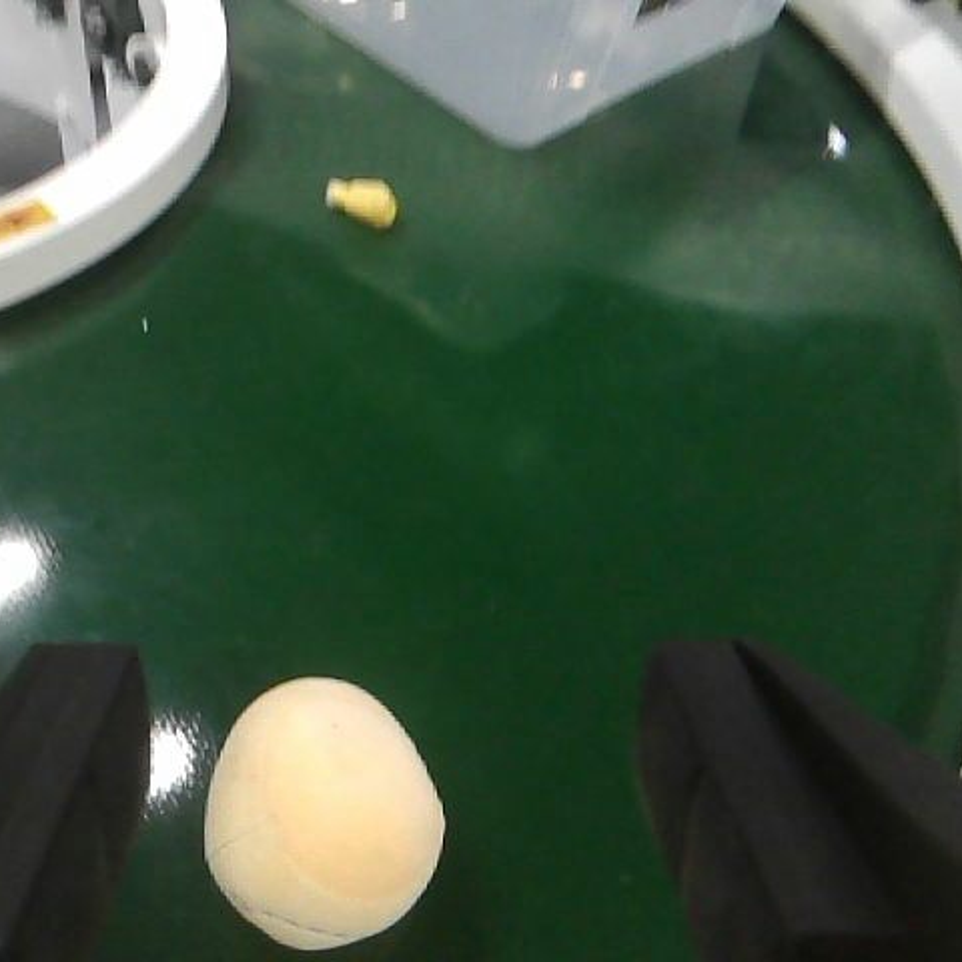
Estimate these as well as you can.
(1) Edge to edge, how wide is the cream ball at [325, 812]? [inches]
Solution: roughly 3.0 in
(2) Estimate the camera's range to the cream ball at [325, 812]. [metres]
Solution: 0.297 m or so.
